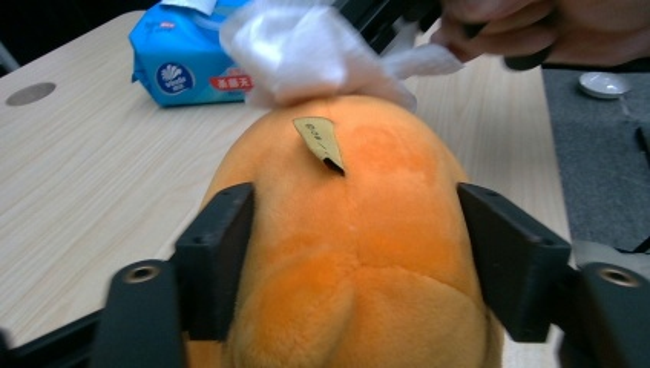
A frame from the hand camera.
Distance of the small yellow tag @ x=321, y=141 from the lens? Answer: 82mm
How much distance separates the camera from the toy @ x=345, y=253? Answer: 72mm
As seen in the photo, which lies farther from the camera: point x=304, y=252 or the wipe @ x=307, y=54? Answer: The wipe @ x=307, y=54
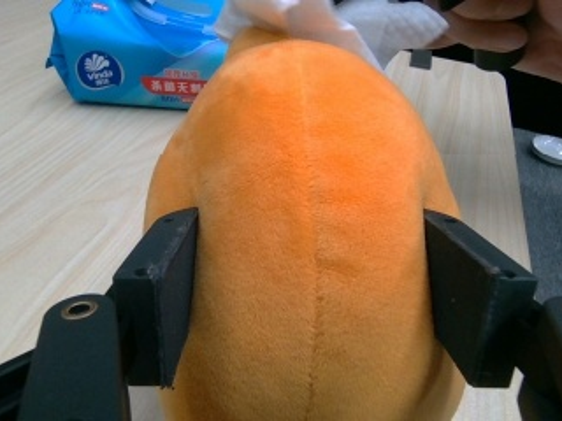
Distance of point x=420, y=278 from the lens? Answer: 80mm
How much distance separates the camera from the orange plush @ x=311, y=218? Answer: 75mm
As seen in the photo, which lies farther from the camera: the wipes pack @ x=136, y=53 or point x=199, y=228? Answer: The wipes pack @ x=136, y=53
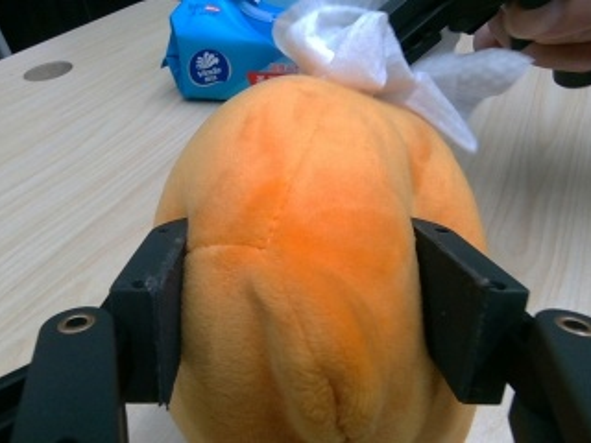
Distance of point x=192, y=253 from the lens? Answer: 83mm
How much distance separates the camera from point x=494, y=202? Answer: 242mm
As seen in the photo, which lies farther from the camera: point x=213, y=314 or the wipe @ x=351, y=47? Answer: The wipe @ x=351, y=47
